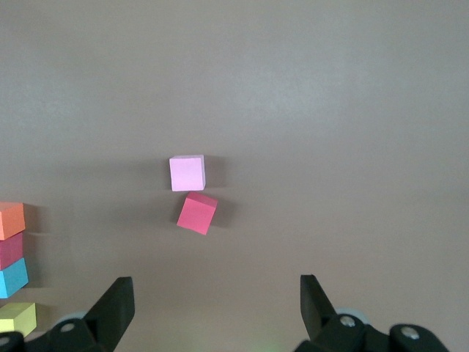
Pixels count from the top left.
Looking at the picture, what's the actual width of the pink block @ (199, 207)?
6.0 cm
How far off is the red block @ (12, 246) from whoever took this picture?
58.6 cm
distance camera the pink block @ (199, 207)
54.4 cm
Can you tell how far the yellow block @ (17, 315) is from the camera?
59.8 cm
